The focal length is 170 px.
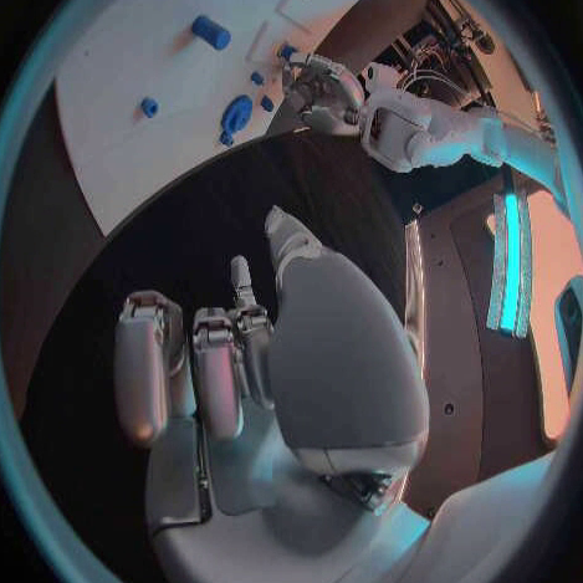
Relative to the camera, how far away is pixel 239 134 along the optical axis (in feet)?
0.914

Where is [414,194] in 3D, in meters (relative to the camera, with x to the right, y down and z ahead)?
(1.836, -1.153, 1.953)

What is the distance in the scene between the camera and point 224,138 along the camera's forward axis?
23.6 centimetres

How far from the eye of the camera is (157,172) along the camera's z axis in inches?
6.74

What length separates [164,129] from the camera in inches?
5.14

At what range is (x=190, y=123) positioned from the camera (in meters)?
0.160

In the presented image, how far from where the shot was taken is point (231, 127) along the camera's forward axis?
0.222 m

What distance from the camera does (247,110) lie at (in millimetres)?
212

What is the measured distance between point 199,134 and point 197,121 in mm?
27

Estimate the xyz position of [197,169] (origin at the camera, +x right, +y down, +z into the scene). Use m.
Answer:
(-0.177, -0.185, 0.255)

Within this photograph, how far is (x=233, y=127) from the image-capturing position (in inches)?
8.75

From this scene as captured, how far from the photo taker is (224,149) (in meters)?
0.280

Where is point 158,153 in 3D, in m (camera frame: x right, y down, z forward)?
(-0.173, -0.146, 0.149)
